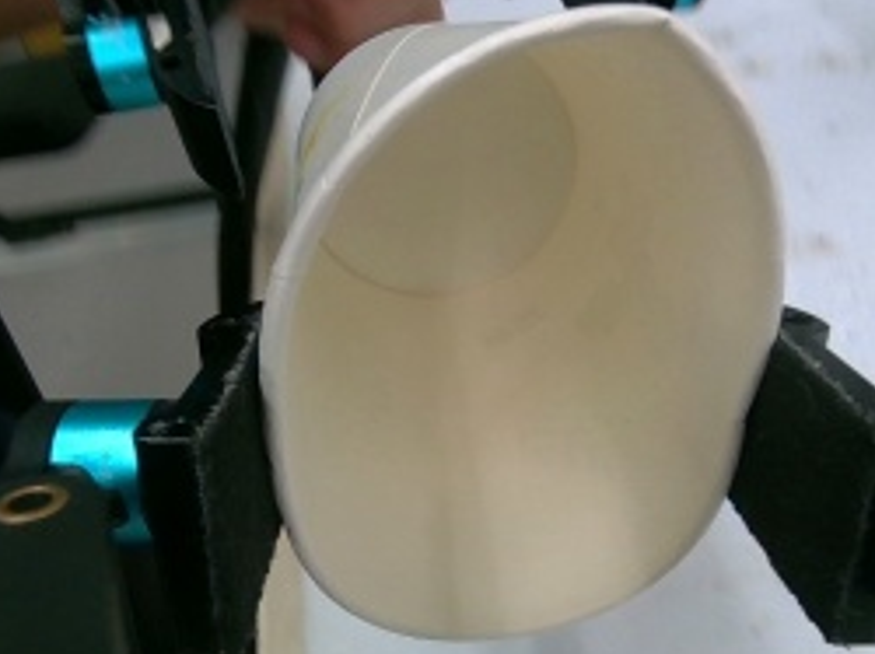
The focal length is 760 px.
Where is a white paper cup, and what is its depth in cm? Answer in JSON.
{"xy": [523, 295], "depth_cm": 13.9}
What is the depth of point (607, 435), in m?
0.115
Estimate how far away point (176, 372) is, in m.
1.208
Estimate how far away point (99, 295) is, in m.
1.359
